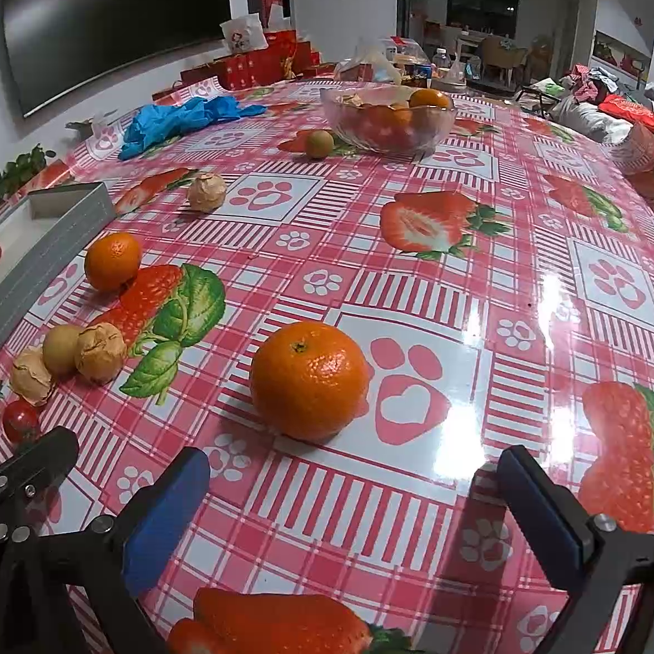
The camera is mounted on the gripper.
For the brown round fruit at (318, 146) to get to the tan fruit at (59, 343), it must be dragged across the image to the left.
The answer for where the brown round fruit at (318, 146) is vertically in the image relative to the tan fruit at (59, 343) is up.
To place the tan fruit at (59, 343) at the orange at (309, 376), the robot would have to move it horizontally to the right in the image.
